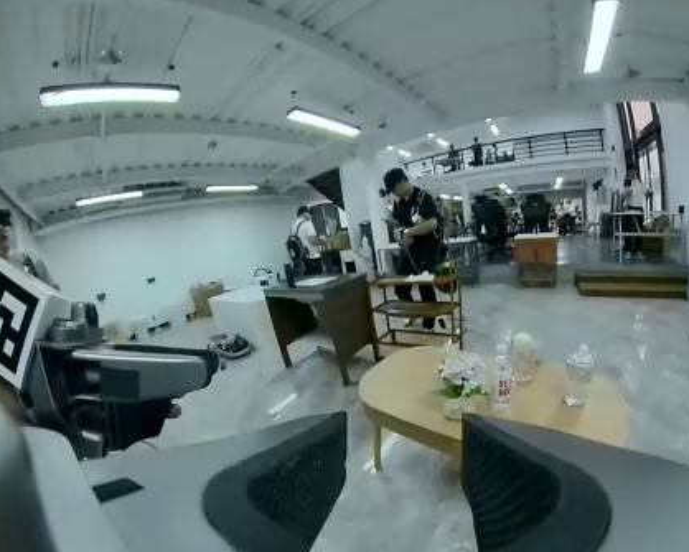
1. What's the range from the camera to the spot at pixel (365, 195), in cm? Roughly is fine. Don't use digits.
Four hundred seventy centimetres.
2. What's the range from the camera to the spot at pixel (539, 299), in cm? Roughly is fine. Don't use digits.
Two hundred thirty-eight centimetres.
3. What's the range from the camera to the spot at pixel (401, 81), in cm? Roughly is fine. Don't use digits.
Two hundred fifty-four centimetres.
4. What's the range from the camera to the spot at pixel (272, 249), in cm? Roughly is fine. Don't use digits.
Six hundred seven centimetres.
